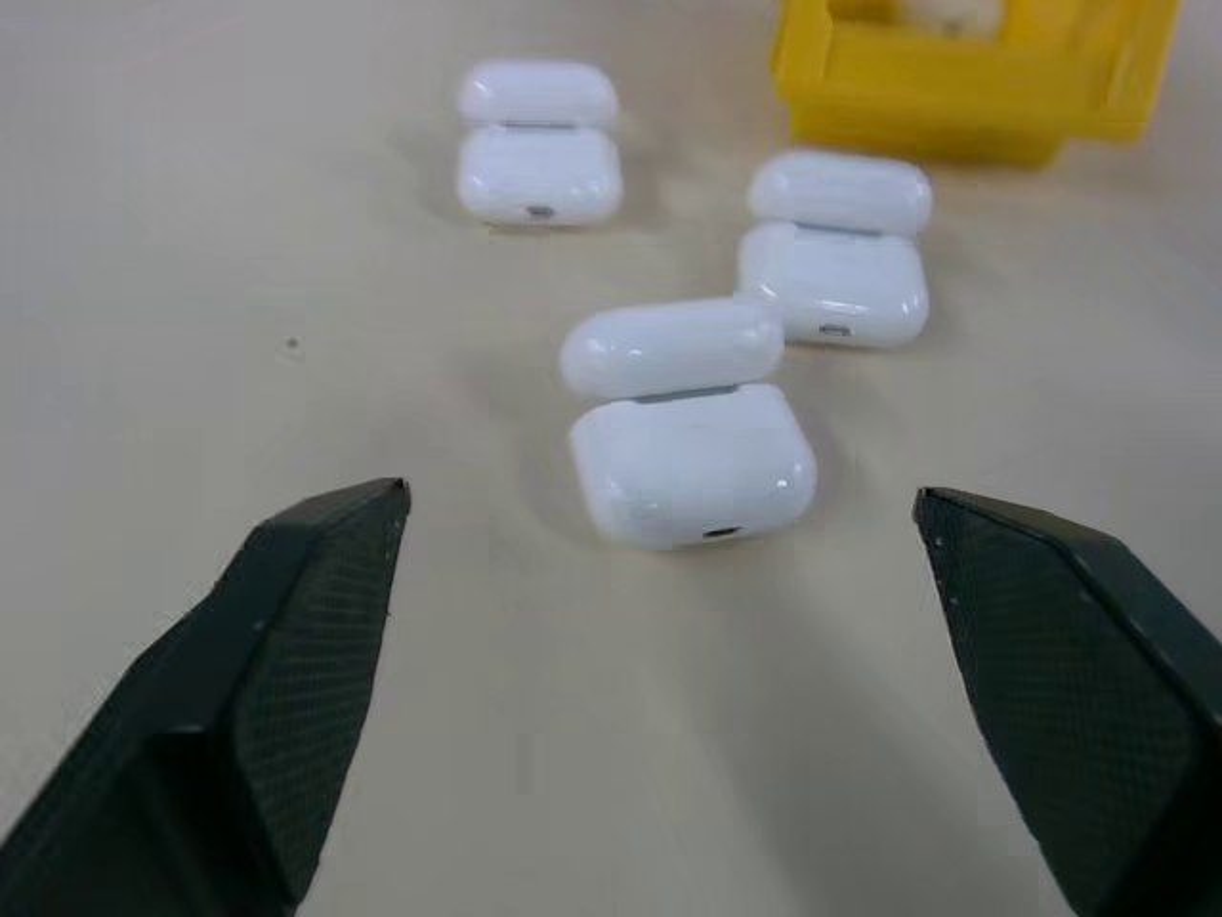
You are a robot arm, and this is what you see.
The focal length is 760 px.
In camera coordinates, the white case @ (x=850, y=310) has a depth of 20.2 cm.
